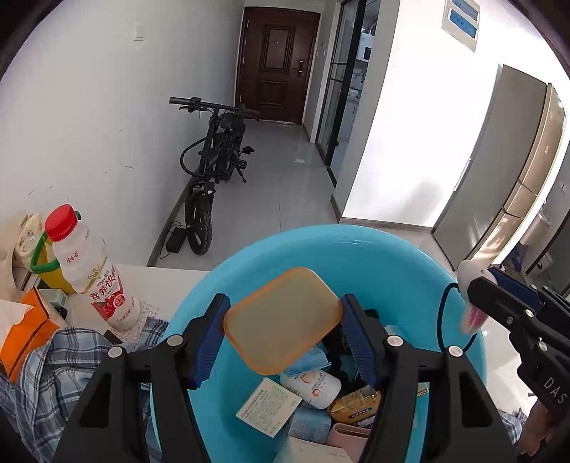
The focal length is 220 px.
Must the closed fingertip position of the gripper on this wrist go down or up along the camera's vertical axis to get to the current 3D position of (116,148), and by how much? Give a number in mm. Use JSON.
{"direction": "up", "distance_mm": 430}

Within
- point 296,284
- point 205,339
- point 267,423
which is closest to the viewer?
point 205,339

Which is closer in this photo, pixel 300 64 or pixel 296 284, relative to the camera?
pixel 296 284

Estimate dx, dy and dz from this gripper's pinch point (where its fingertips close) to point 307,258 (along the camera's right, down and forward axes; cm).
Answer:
(2.0, -1.9, 6.3)

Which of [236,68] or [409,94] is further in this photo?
[236,68]

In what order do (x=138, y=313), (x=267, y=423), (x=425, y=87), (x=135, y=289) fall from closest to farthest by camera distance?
(x=267, y=423) → (x=138, y=313) → (x=135, y=289) → (x=425, y=87)

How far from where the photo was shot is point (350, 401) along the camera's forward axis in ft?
0.548

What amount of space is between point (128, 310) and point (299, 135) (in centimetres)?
337.2

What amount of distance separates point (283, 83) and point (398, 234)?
3096 mm

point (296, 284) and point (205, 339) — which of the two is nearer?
point (205, 339)

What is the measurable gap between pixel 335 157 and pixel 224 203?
152.7 centimetres

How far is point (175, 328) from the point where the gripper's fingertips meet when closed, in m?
0.082

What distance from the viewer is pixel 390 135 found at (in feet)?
3.754

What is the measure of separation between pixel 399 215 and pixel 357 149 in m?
0.688

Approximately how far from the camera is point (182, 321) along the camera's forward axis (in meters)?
0.136

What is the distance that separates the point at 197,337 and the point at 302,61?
399.4 centimetres

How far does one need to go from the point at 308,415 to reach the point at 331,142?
249.1 cm

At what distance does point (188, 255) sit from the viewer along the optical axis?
4.168 feet

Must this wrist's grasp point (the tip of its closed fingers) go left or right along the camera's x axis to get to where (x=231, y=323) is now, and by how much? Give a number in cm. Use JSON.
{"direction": "left", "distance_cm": 2.6}

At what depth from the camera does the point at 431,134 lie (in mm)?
1098

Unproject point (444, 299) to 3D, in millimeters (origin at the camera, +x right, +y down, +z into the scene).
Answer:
(167, 62, 178)

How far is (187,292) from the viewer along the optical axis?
307mm

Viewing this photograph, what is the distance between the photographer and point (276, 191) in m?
1.873

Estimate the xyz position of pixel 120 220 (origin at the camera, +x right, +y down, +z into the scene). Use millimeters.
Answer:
(-759, -94, 798)

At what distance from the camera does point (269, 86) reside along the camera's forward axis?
3.043 m

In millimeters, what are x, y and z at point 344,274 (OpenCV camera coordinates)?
(60, 34, 213)

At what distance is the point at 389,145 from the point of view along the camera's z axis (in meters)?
1.194
